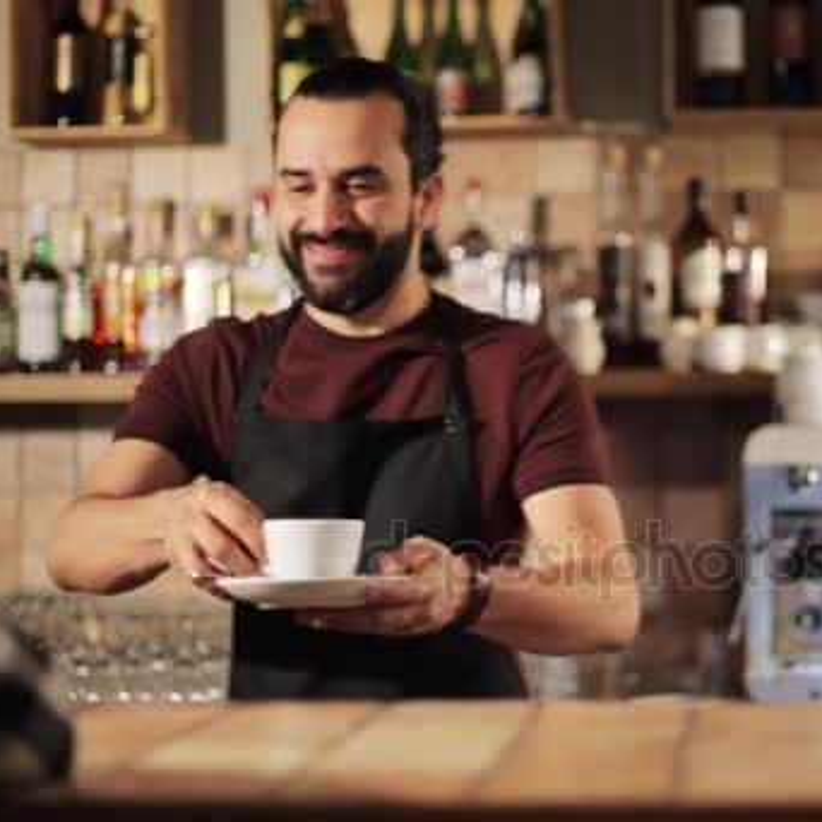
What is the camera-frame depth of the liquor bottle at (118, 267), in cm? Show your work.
Opposite edges: (116, 187), (115, 373)
Actual size parallel to the image plane ≈ 35.6 cm
Size in pixels = √((116 − 115)² + (373 − 187)²) = 186 px
Focal length ≈ 2110 px
Depth = focal length × actual size ÷ size in pixels = 2110 × 35.6 ÷ 186 = 403.8 cm
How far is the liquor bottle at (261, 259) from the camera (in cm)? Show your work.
Opposite edges: (253, 192), (286, 308)
Actual size parallel to the image plane ≈ 22.4 cm
Size in pixels = √((286 − 253)² + (308 − 192)²) = 121 px
Depth = focal length × actual size ÷ size in pixels = 2110 × 22.4 ÷ 121 = 390.6 cm
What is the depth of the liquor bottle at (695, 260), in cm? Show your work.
Opposite edges: (698, 176), (698, 323)
Actual size parallel to the image plane ≈ 27.4 cm
Size in pixels = 323 − 176 = 147 px
Depth = focal length × actual size ÷ size in pixels = 2110 × 27.4 ÷ 147 = 393.3 cm
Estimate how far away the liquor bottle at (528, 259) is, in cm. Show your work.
Opposite edges: (535, 194), (528, 321)
Actual size parallel to the image plane ≈ 23.9 cm
Size in pixels = √((535 − 528)² + (321 − 194)²) = 127 px
Depth = focal length × actual size ÷ size in pixels = 2110 × 23.9 ÷ 127 = 397.1 cm
